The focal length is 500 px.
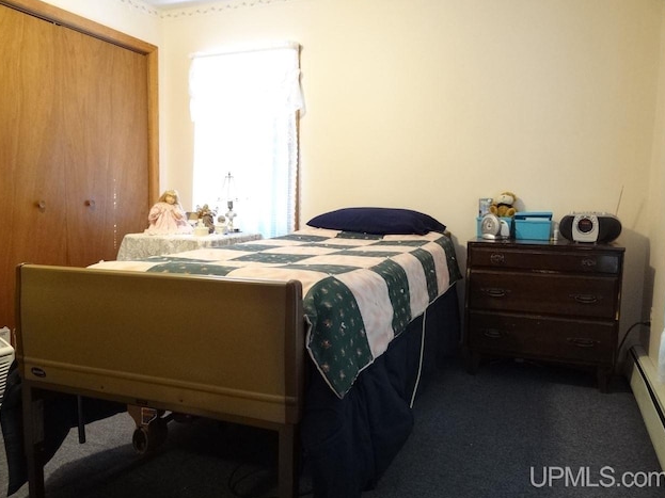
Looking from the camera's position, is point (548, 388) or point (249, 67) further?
point (249, 67)

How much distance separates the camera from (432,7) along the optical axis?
116 inches

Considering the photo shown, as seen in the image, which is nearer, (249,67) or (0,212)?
(0,212)

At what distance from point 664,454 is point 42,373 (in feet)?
6.42

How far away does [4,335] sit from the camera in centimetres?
243

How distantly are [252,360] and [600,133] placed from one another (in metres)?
2.36

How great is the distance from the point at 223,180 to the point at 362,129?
1.04m

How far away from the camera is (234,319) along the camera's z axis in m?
1.19

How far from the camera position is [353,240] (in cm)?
269

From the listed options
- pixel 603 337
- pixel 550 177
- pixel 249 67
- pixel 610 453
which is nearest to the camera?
pixel 610 453

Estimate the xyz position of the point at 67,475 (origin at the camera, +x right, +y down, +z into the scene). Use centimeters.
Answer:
(-85, 73, 161)

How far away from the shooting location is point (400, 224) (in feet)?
9.03

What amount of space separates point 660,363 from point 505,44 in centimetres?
191

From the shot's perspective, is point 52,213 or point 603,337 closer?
point 603,337

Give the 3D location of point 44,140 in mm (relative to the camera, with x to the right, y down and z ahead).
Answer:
(-1627, -615, 2831)

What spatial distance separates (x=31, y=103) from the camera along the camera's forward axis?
109 inches

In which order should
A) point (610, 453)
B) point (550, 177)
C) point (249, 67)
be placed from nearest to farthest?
point (610, 453)
point (550, 177)
point (249, 67)

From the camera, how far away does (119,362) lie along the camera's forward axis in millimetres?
1330

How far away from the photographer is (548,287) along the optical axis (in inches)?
93.4

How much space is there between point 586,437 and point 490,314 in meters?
0.74

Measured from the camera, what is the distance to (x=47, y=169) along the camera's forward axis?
2861 mm

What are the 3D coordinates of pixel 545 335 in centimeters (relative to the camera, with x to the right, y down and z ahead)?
(102, 41, 238)

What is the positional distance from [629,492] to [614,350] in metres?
0.88
